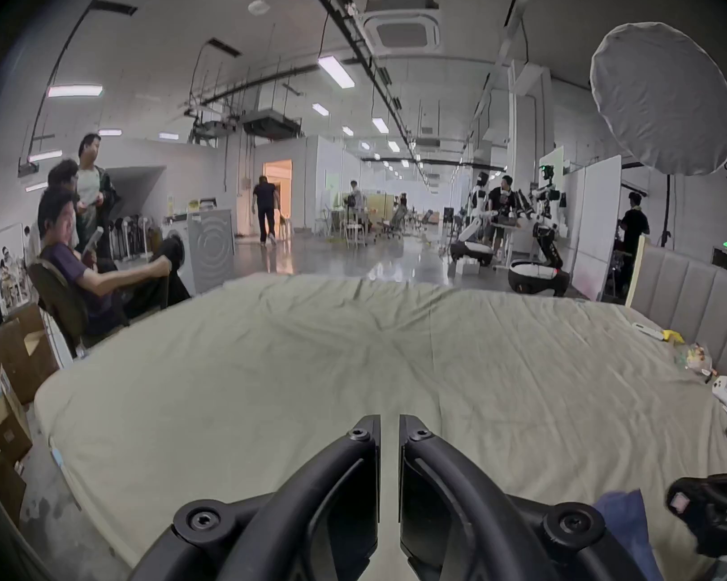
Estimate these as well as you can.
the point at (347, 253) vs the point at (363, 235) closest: The point at (347, 253)
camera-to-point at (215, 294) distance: 0.92m
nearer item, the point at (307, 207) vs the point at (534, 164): The point at (534, 164)
